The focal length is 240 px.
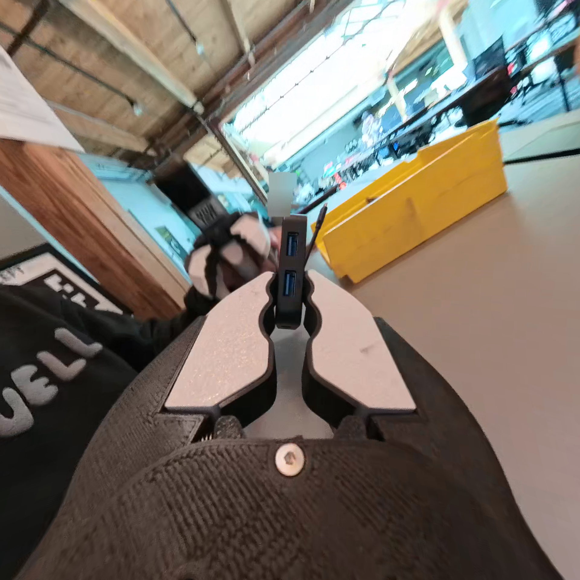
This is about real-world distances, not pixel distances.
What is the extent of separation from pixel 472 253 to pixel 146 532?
360 mm

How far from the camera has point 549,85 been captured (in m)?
3.723

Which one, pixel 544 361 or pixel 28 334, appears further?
pixel 28 334

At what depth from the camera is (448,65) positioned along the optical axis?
4.651 m

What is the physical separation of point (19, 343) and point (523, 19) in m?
6.972

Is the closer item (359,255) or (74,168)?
(359,255)

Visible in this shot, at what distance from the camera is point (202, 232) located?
0.316 metres

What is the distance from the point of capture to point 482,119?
2.834 m

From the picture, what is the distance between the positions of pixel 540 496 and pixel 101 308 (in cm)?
95.2

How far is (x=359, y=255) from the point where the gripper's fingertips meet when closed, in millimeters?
273

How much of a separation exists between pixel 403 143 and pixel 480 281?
423.7 centimetres

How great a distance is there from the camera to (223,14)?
3.322 m

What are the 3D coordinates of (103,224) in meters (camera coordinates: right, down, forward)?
(-0.602, -0.210, 0.784)

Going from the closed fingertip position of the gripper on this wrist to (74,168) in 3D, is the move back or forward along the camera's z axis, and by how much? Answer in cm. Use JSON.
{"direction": "forward", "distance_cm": 66.0}

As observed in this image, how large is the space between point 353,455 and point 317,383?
0.022m

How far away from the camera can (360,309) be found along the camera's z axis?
0.099m

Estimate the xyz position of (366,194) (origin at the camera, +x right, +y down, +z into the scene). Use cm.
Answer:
(17.1, -21.4, 54.5)

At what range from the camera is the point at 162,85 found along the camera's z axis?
3726 mm

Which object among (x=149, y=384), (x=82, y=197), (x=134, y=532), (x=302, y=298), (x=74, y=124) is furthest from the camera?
(x=74, y=124)

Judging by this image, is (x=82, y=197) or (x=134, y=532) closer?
(x=134, y=532)

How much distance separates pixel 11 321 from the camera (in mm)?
297

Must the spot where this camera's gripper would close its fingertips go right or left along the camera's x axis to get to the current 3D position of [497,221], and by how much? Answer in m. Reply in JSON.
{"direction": "right", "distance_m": 0.270}

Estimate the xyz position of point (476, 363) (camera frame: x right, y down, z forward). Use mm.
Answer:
(139, 55, 181)

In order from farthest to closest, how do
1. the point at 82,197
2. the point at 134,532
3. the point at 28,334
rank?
1. the point at 82,197
2. the point at 28,334
3. the point at 134,532

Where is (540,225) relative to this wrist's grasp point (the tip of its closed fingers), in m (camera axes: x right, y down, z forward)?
(0.268, -0.061, 0.117)

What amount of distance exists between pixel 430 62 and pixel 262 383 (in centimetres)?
707.9

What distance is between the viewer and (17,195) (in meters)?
0.749
